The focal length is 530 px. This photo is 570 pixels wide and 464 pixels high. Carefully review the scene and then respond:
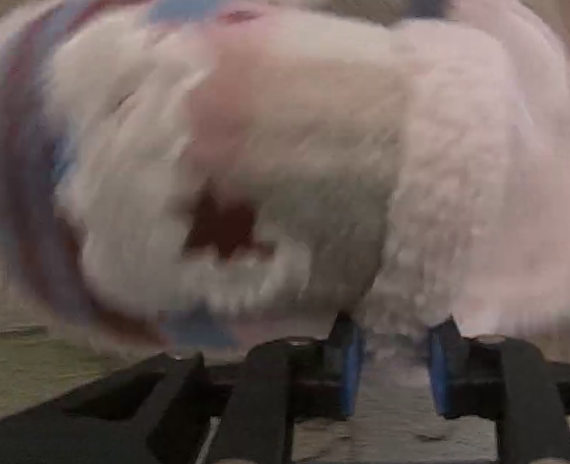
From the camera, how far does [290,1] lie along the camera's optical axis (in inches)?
7.17

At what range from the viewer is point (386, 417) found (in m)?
0.262

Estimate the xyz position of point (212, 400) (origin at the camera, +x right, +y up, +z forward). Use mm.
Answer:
(-13, -29, 89)

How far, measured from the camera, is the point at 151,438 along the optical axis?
2.70 inches

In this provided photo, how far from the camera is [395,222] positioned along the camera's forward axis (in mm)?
124

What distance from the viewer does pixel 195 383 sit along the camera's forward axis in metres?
0.088

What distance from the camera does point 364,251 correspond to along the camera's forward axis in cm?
12.7

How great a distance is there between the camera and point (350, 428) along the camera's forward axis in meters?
0.256

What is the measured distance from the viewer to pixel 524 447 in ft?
0.194

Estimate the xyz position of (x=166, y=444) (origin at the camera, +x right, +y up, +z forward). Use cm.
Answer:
(-1.8, -3.1, 7.3)

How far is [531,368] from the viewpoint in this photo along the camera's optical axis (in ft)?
0.263

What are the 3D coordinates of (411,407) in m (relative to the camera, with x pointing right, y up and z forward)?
(0.063, -0.092, 0.266)

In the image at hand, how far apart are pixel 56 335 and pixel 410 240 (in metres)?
0.165
